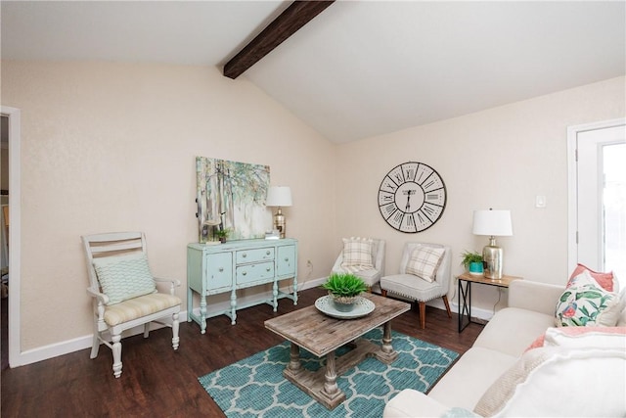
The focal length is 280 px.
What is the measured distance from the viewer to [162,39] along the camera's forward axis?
244 centimetres

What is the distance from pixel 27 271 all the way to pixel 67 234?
0.36 metres

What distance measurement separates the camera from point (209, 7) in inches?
85.0

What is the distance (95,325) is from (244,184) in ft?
6.52

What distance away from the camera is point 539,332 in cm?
179

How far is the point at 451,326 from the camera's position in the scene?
2914 millimetres

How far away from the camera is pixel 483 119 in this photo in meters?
3.08

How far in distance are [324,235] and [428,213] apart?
171 cm

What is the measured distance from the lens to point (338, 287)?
81.3 inches

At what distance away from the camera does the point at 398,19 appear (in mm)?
2285

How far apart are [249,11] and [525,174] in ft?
9.76

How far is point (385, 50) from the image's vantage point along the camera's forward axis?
2613 mm

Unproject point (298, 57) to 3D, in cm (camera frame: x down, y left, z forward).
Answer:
(-162, 15, 302)

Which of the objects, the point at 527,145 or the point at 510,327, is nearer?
the point at 510,327

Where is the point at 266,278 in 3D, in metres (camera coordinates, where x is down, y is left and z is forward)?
(0.82, 0.55, 3.33)

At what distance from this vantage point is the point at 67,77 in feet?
7.83

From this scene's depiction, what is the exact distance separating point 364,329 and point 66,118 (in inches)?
116

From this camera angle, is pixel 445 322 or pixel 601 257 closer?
pixel 601 257

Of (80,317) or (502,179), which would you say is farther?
(502,179)

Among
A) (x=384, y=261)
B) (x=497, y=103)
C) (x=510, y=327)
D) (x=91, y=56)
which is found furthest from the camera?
(x=384, y=261)

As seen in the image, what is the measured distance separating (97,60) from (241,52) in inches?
50.8

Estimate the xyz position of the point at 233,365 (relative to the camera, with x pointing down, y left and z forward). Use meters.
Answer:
(1.22, 0.62, 2.20)

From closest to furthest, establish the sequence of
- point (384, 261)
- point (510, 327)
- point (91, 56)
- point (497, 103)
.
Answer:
point (510, 327) → point (91, 56) → point (497, 103) → point (384, 261)
